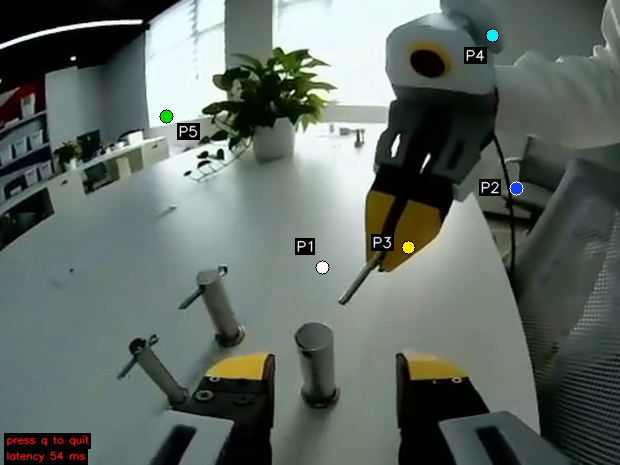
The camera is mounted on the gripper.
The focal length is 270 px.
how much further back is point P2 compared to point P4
1.21 meters.
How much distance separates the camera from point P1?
0.30 meters.
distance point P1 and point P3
0.16 meters.
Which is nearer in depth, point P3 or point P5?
Point P3.
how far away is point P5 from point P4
4.22 meters.
